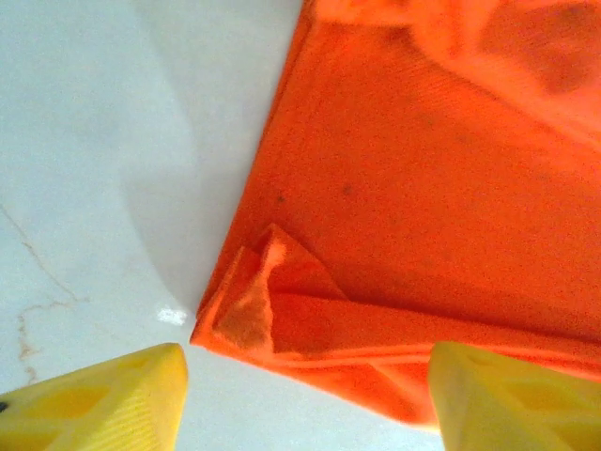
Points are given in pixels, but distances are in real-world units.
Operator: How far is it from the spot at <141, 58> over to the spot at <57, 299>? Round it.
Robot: It's about 11 centimetres.
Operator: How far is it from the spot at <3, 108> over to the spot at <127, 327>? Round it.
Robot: It's about 10 centimetres.
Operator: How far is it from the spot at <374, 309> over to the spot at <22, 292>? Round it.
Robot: It's about 15 centimetres.
